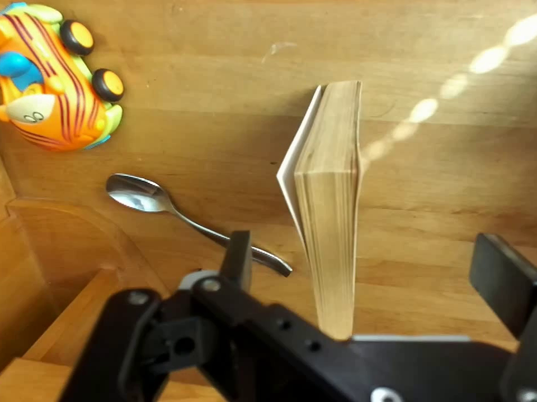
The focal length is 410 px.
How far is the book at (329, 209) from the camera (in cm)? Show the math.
Actual size ≈ 3.3 cm
Opposite edges: (289, 209), (357, 209)
Size in pixels = 357 − 289 = 68 px
Depth = focal length × actual size ÷ size in pixels = 410 × 3.3 ÷ 68 = 19.9 cm
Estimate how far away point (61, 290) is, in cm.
49.9
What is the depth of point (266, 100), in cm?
35.7
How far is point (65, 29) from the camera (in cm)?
33.4
